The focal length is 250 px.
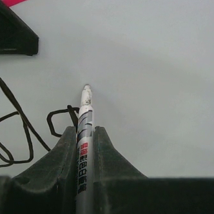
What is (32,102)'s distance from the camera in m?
0.183

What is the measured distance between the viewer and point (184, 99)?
21.3 centimetres

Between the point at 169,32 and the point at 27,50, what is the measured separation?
97 millimetres

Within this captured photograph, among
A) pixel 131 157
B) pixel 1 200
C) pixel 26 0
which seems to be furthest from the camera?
pixel 131 157

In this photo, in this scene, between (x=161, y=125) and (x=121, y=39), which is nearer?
(x=121, y=39)

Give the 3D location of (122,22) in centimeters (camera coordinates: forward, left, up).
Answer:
(16.4, -1.0, 5.5)

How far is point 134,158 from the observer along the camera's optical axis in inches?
9.42

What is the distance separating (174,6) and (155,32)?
20mm

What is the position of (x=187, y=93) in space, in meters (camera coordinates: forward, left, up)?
(0.210, -0.066, 0.011)

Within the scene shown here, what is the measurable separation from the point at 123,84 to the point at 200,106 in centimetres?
7.5

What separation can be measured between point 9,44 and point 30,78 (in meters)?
0.030

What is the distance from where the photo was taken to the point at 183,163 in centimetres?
26.0

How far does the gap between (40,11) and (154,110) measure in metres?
0.118

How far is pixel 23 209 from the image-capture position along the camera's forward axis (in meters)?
0.040

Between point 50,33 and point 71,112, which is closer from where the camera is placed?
point 50,33

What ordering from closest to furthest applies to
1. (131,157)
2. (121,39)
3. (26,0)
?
(26,0) < (121,39) < (131,157)

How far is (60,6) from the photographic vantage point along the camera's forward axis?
0.496ft

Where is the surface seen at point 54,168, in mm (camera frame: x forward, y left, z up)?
(87, 18, -21)

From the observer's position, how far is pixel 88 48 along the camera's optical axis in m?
0.169

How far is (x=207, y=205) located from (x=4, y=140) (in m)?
0.187

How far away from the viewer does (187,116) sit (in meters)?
0.224

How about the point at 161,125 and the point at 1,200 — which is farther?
the point at 161,125

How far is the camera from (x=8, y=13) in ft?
0.459
